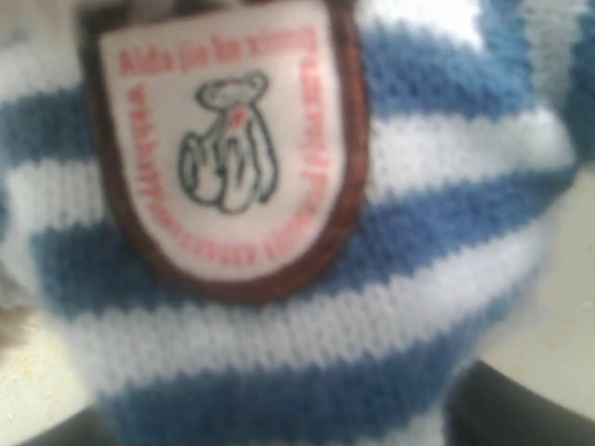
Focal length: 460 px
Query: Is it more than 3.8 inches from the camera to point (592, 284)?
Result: yes
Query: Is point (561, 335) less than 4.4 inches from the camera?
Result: no
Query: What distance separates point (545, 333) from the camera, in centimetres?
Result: The depth of point (545, 333) is 19.5 centimetres.
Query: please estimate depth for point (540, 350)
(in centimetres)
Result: The distance from the camera to point (540, 350) is 19.7 centimetres.
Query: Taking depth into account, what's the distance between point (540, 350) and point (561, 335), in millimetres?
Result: From point (540, 350) to point (561, 335) it is 11 millimetres.
